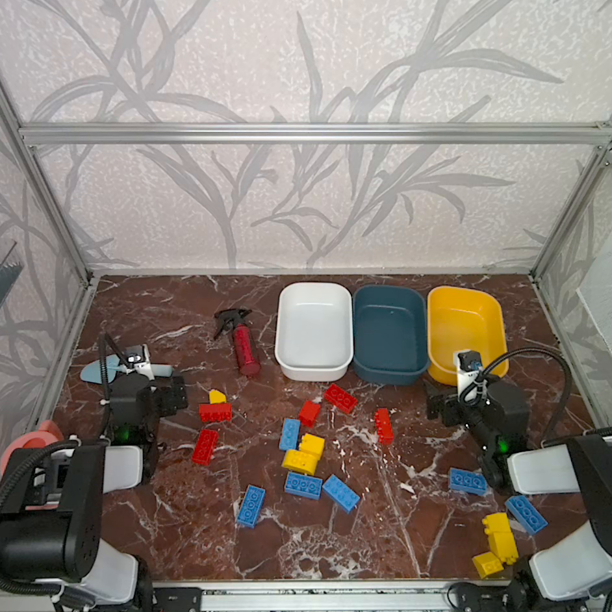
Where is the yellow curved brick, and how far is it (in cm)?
(305, 462), 89.5 cm
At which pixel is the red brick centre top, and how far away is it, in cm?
(334, 395), 98.4 cm
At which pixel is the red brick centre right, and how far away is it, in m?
(383, 421), 0.937 m
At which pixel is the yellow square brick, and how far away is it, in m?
(309, 442), 0.907 m
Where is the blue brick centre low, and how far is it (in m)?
(306, 485), 0.863 m
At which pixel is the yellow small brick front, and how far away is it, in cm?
(486, 564), 77.7 cm
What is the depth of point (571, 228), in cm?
112.7
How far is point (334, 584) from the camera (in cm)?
78.5
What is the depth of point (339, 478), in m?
0.878
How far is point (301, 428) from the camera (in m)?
0.951
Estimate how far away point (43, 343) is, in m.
1.087
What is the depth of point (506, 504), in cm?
85.2
